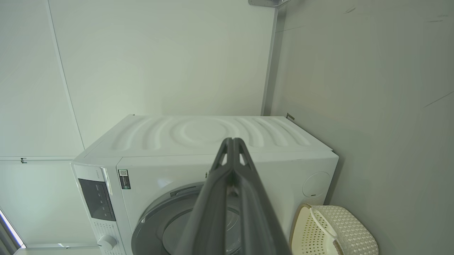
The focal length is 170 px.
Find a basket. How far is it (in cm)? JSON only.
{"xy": [322, 242], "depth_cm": 57.9}
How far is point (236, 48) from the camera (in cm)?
90.7
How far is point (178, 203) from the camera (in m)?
0.49
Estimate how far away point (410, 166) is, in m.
0.35
